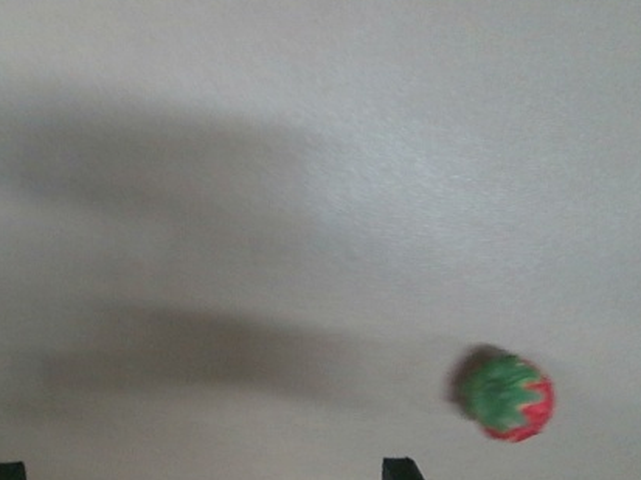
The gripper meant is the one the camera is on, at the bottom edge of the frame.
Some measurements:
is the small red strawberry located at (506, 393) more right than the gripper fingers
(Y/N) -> Y
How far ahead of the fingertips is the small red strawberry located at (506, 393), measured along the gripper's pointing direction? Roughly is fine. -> 6 cm
